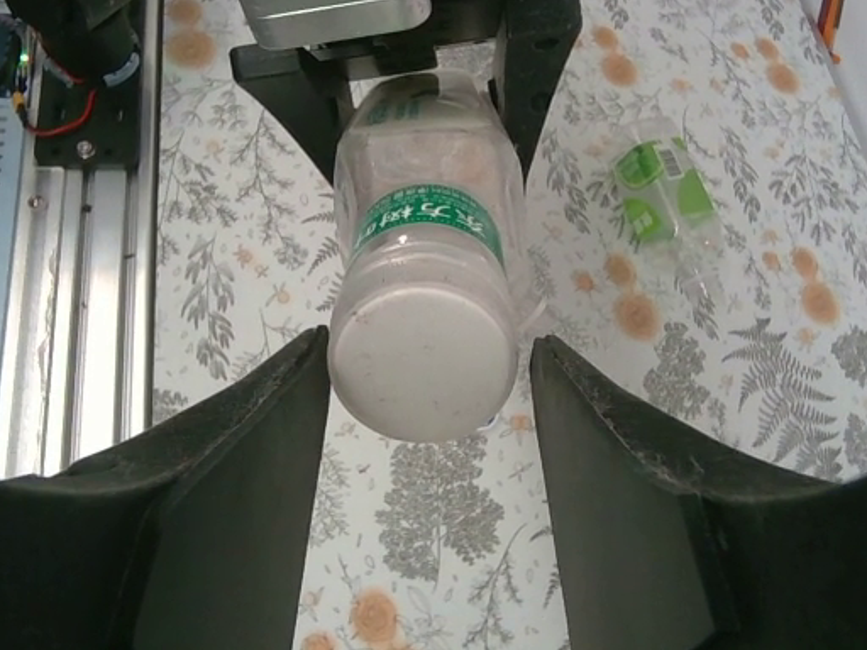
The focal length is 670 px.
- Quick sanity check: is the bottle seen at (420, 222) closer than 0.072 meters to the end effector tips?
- yes
